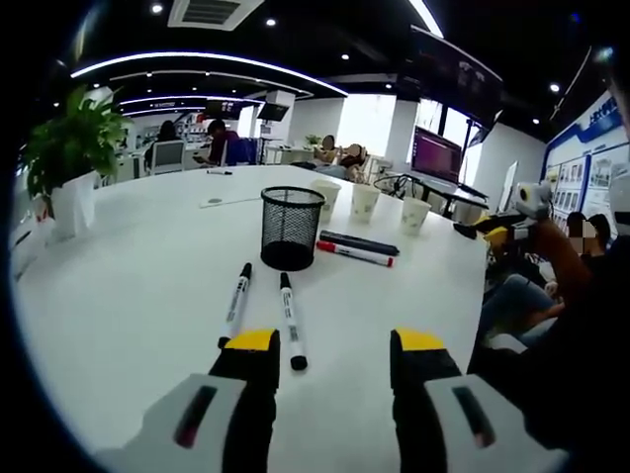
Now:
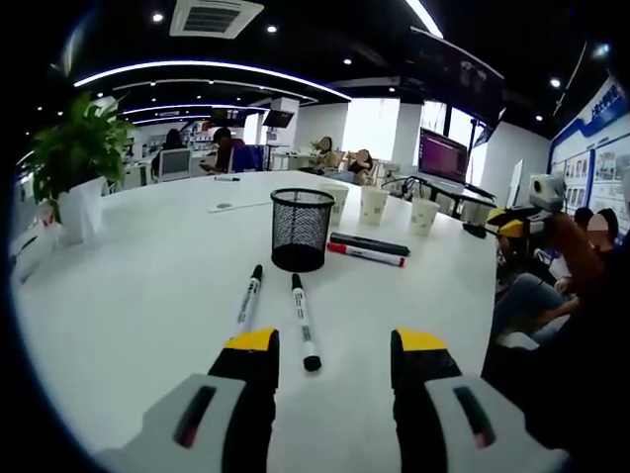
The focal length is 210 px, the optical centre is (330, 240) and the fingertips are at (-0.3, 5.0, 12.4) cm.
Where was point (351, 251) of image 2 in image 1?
[340, 250]
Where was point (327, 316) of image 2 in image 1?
[315, 315]
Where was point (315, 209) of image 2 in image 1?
[304, 209]
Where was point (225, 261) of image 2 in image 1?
[215, 258]
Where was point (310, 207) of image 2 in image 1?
[299, 207]
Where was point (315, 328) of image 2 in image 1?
[302, 327]
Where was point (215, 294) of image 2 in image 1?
[205, 292]
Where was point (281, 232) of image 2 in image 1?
[270, 230]
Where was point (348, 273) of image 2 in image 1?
[336, 272]
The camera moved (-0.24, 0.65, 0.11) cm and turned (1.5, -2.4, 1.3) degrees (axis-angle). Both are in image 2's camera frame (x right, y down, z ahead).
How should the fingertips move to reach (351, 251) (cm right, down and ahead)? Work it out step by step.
Same point in image 1: (340, 250)
Lens distortion: small
With the camera's turn undone = (340, 250) rotated by (-1.5, 2.4, -1.3) degrees = (349, 255)
Parallax in y = 255 - 251 = 4 px, too small to triangulate
Estimated depth ≈ 34.4 cm
Right of the camera = (x - centre x) * depth / focal length = (351 - 330) * 34.4 / 210 = 3.4 cm
Down from the camera = (y - centre y) * depth / focal length = (251 - 240) * 34.4 / 210 = 1.8 cm
From the fingertips = (right, down, depth) - fingertips = (3.4, 1.8, 34.4) - (-0.3, 5.0, 12.4) = (3.7, -3.2, 22.0) cm
Is that point where the fingertips would close? no
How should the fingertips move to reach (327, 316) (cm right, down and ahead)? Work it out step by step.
Same point in image 1: (315, 315)
Lens distortion: small
With the camera's turn undone = (315, 315) rotated by (-1.5, 2.4, -1.3) degrees = (325, 321)
Parallax in y = 321 - 316 = 5 px, too small to triangulate
Estimated depth ≈ 21.7 cm
Right of the camera ≈ -0.3 cm
Down from the camera ≈ 8.2 cm
From the fingertips = (right, down, depth) - fingertips = (-0.3, 8.2, 21.7) - (-0.3, 5.0, 12.4) = (0.0, 3.2, 9.3) cm
Is that point where the fingertips would close? no
